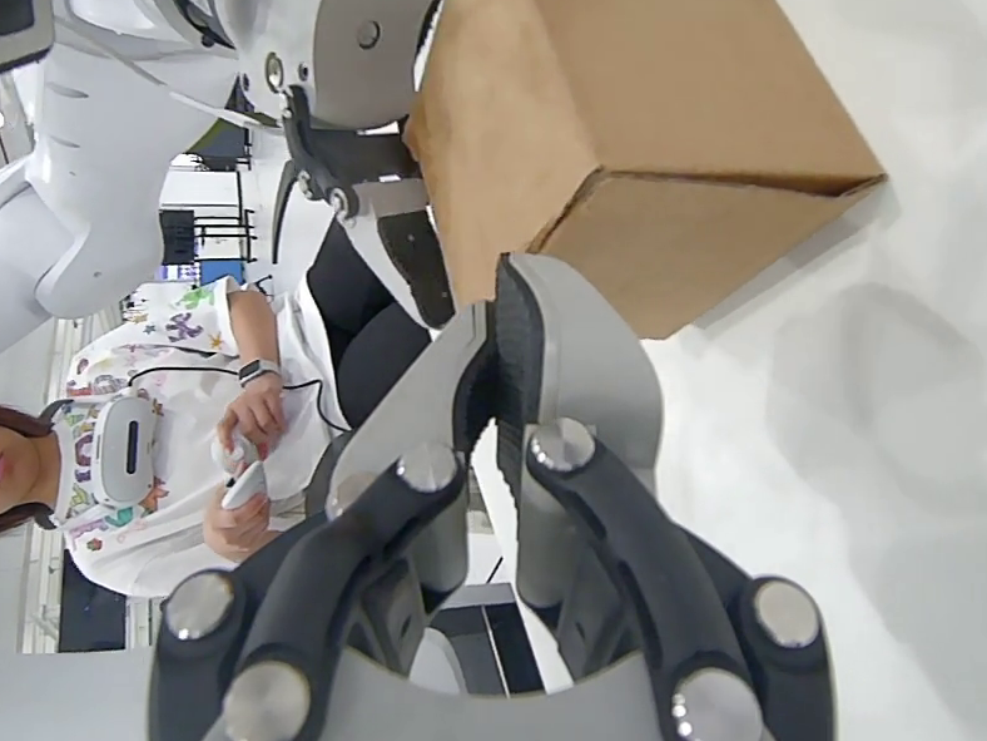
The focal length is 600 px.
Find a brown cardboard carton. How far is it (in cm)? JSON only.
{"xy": [620, 108], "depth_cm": 11.3}
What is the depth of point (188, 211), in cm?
449.5
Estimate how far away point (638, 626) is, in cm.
6.5
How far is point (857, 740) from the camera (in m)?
0.150
